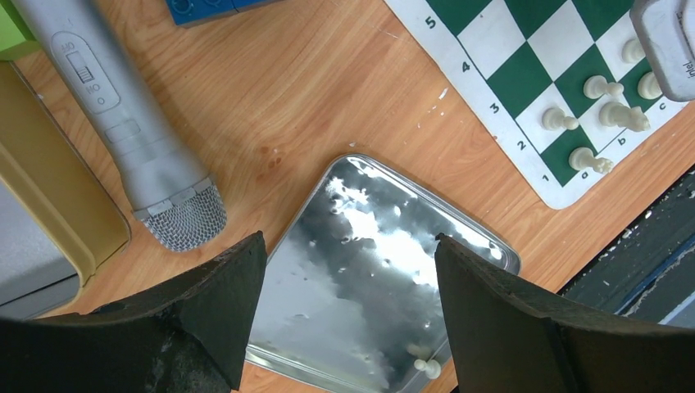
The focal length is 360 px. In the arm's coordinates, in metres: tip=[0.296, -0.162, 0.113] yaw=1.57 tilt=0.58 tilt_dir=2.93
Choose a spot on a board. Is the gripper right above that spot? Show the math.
Board: at (517, 51)
Where the gripper would land: (331, 179)
Offset right in the image: about 0.126 m
Offset up in the image: about 0.085 m
Image right, in the arm's axes = (cos(yaw), sin(yaw)) = (cos(1.57), sin(1.57)) = (0.001, 1.000)
Image up, in the arm's axes = (-sin(yaw), cos(yaw)) = (-1.000, 0.001)
Move = offset right * image right + offset up * image up = 0.126 * (0.001, 1.000) + 0.085 * (-1.000, 0.001) = (-0.085, 0.126) m
New position = tip + move = (0.296, -0.162) + (-0.085, 0.126) = (0.211, -0.036) m
Distance to move = sqrt((-0.085)^2 + 0.126^2) = 0.152 m
Lined up (within 0.02 m)? 0.152 >= 0.02, so no
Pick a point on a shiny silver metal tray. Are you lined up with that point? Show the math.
Shiny silver metal tray: at (348, 322)
Where the gripper would land: (331, 179)
Offset right in the image: about 0.014 m
Offset up in the image: about -0.124 m
Image right, in the arm's axes = (cos(yaw), sin(yaw)) = (cos(1.57), sin(1.57)) = (0.001, 1.000)
Image up, in the arm's axes = (-sin(yaw), cos(yaw)) = (-1.000, 0.001)
Move = offset right * image right + offset up * image up = 0.014 * (0.001, 1.000) + (-0.124) * (-1.000, 0.001) = (0.124, 0.014) m
New position = tip + move = (0.296, -0.162) + (0.124, 0.014) = (0.420, -0.148) m
Distance to move = sqrt(0.124^2 + 0.014^2) = 0.125 m
Lined up (within 0.02 m)? 0.125 >= 0.02, so no
